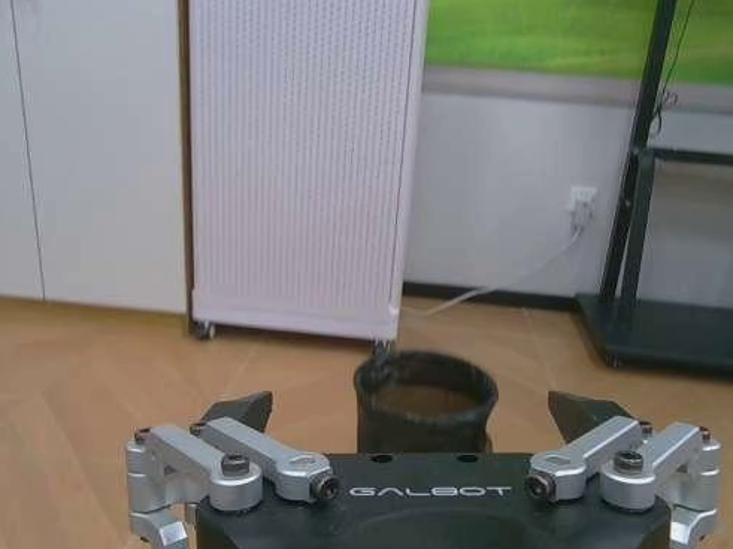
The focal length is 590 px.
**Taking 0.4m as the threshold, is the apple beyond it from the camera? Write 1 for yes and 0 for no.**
I can't tell, because I don't see any apple.

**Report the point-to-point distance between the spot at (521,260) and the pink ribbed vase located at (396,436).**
No pink ribbed vase in view, so I can't say.

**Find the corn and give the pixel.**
I can't see the corn here.

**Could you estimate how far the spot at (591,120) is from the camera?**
Estimated at 1.83m.

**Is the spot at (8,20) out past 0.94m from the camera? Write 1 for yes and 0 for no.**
1

